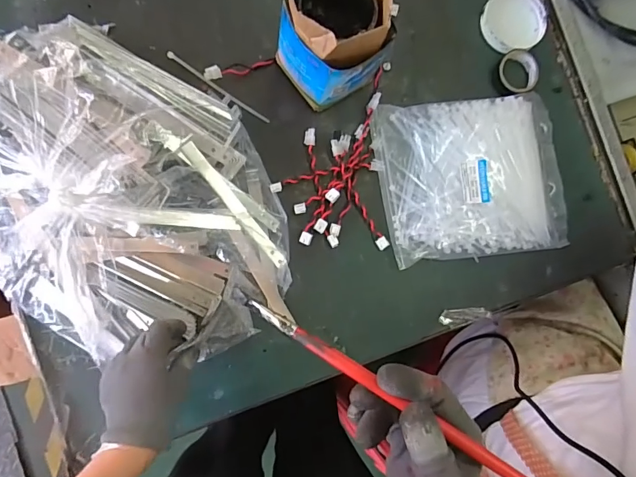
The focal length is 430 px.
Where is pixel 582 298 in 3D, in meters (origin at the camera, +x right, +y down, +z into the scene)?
(0.414, 0.095, 0.668)

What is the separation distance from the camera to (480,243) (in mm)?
555

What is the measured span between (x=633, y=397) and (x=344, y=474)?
315 mm

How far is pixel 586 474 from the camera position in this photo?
0.400m

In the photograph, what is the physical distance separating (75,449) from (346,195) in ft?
1.424

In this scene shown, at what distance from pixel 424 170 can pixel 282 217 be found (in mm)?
193

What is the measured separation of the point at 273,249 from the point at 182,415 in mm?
223

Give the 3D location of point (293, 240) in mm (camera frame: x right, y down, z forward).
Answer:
(-30, 3, 533)

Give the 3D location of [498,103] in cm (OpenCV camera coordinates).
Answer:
(23.8, -17.8, 57.3)

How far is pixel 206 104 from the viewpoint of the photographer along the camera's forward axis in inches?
19.38

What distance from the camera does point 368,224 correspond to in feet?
1.799

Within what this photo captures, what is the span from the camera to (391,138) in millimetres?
559

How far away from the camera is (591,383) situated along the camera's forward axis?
18.93 inches

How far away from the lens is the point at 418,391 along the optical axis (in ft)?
0.874

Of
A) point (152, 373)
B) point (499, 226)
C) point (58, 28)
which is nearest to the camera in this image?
point (152, 373)

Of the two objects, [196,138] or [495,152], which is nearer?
[196,138]

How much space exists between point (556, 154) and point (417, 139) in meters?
0.199

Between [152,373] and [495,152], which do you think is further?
[495,152]

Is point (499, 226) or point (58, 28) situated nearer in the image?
point (58, 28)

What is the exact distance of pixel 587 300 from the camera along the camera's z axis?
668 millimetres

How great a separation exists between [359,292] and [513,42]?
399mm

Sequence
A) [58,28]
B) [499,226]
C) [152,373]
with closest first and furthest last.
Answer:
[152,373] → [58,28] → [499,226]

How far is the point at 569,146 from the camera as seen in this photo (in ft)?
1.950
